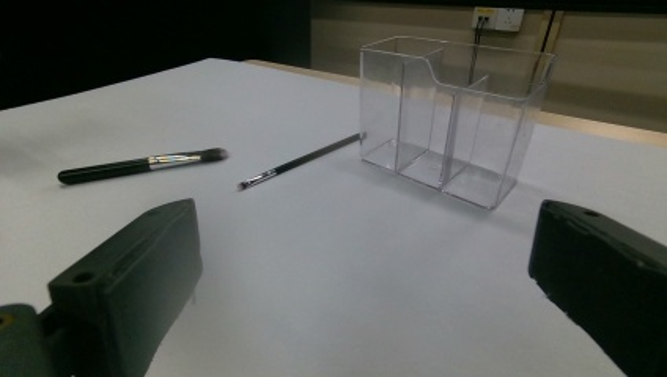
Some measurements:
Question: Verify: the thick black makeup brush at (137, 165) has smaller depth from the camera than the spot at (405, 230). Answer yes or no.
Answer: No.

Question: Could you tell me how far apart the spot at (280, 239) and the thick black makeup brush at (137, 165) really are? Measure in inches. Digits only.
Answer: 6.7

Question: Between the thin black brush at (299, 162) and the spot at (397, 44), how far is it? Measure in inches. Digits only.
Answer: 5.3

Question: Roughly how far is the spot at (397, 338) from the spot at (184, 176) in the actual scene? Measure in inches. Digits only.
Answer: 9.2

